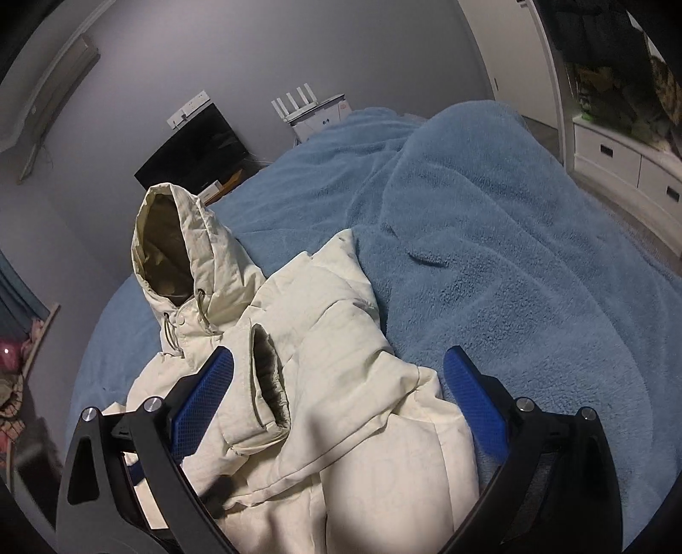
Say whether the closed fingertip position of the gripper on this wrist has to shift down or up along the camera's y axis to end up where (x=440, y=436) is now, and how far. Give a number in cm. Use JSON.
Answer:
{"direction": "down", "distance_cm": 4.2}

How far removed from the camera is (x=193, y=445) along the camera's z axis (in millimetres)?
65

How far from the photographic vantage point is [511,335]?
13.2cm

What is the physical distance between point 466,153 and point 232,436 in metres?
0.36

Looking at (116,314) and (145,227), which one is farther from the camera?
(116,314)

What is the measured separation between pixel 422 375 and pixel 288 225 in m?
0.41

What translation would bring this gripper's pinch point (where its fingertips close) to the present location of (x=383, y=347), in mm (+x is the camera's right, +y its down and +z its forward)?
(28, 11, 45)

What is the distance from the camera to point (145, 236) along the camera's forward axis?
41.4cm

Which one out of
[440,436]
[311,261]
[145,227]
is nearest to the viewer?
[440,436]

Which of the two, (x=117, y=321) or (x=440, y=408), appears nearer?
(x=440, y=408)

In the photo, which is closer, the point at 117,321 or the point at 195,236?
the point at 195,236

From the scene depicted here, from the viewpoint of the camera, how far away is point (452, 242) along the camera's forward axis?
0.669 feet

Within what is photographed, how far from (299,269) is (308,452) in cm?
25.3

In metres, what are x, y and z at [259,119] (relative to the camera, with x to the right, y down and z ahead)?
(-0.512, -1.001, 1.386)

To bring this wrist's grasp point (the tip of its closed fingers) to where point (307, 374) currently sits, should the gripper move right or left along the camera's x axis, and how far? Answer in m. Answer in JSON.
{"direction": "left", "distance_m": 0.026}

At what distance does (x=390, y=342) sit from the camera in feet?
0.69

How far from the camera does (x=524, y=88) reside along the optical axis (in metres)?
1.23

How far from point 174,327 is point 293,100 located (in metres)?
1.54

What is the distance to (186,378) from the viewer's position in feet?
0.28

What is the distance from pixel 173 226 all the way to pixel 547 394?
0.58 metres

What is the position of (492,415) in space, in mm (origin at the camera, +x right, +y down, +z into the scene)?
(47, 43, 64)

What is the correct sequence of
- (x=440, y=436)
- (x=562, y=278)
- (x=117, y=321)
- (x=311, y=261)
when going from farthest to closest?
(x=117, y=321)
(x=311, y=261)
(x=562, y=278)
(x=440, y=436)

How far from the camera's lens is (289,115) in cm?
139.7

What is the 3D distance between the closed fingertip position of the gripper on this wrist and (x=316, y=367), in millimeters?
70

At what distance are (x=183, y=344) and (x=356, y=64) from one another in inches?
69.67

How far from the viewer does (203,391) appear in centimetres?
8.2

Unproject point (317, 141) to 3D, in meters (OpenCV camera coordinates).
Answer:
(-0.070, -0.411, 0.716)
